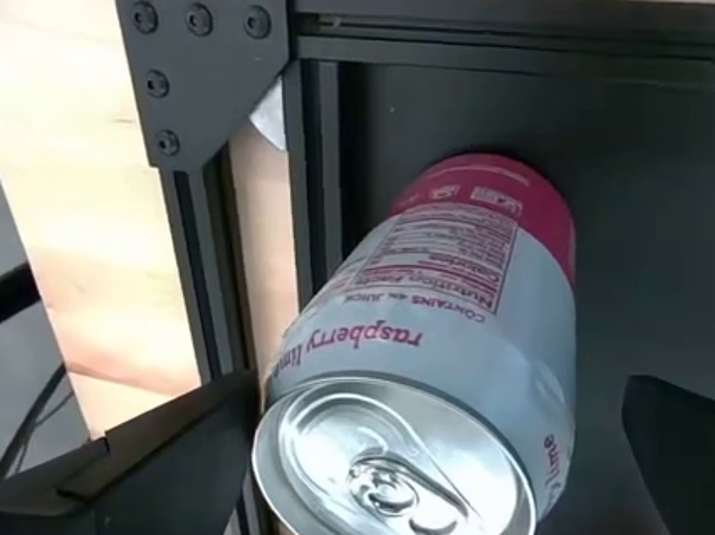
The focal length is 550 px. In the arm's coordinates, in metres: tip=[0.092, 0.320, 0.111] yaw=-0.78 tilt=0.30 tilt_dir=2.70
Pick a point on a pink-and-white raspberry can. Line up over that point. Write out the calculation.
Pink-and-white raspberry can: pixel (430, 378)
Where the gripper would land: (445, 401)
Gap right in the image ~ -0.001 m
Gap up in the image ~ 0.016 m
Image right, in the arm's axes = (cos(yaw), sin(yaw)) = (cos(-0.78), sin(-0.78)) = (0.711, -0.703)
Image up, in the arm's axes = (-sin(yaw), cos(yaw)) = (0.703, 0.711)
Move = gap right * image right + gap up * image up = -0.001 * (0.711, -0.703) + 0.016 * (0.703, 0.711) = (0.011, 0.012) m
New position = tip + move = (0.092, 0.320) + (0.011, 0.012) = (0.103, 0.332) m
Length of the move = sqrt(0.011**2 + 0.012**2) = 0.016 m
Already lined up (within 0.02 m)? 0.016 < 0.02, so yes
